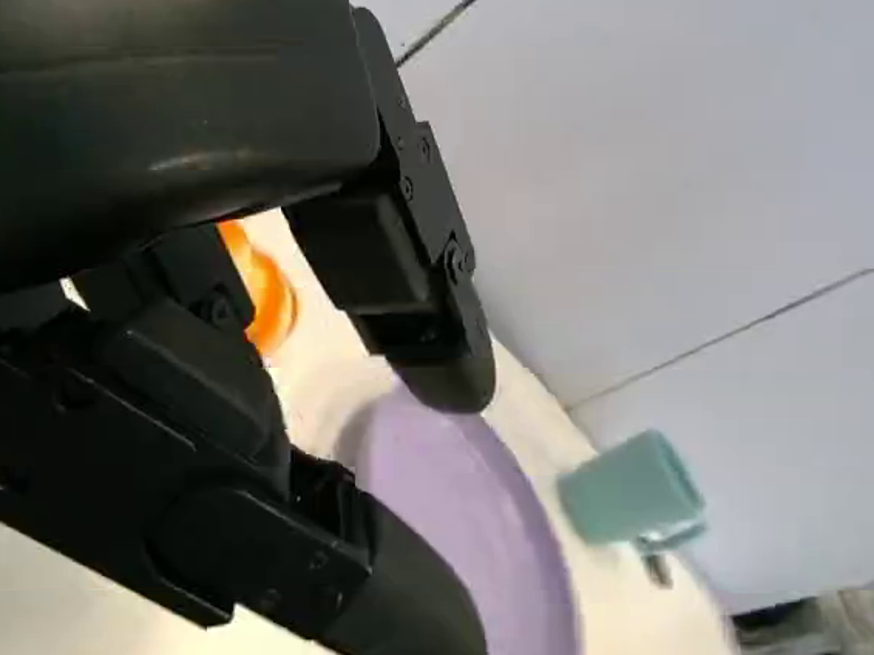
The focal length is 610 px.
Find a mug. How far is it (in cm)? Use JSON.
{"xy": [635, 495], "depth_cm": 51.2}
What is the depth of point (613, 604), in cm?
52.6
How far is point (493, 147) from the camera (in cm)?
58.2
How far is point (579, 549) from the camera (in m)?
0.531
